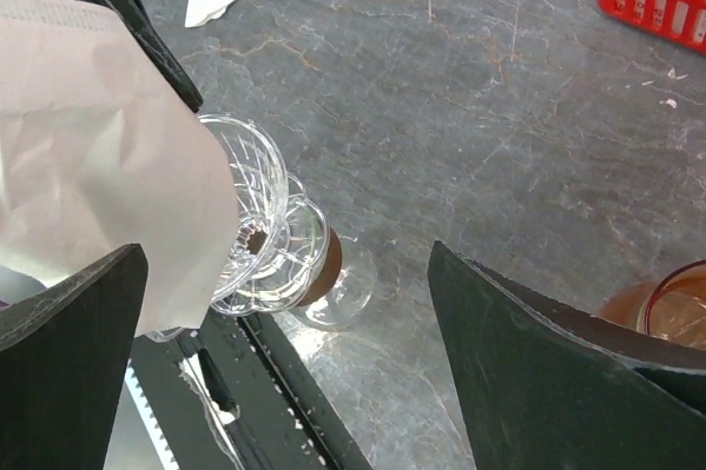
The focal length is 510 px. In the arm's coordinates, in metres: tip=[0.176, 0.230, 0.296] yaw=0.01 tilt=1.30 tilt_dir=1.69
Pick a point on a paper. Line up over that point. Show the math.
Paper: at (64, 164)
Spot straight below the gripper: (430, 348)
Offset right in the image ≈ -0.036 m
Offset up in the image ≈ 0.013 m
Image right, in the arm's axes = (cos(yaw), sin(yaw)) = (cos(0.01), sin(0.01)) = (1.000, 0.010)
Image up, in the arm's axes = (-sin(yaw), cos(yaw)) = (-0.010, 1.000)
Move = offset right × image right + offset up × image up = -0.036 × (1.000, 0.010) + 0.013 × (-0.010, 1.000) = (-0.036, 0.013) m
Target = tip + move = (0.176, 0.230) + (-0.036, 0.013) = (0.140, 0.243) m
Distance to move = √((-0.036)² + 0.013²) = 0.038 m
Lined up to begin with (within 0.02 m)? 0.038 ≥ 0.02, so no
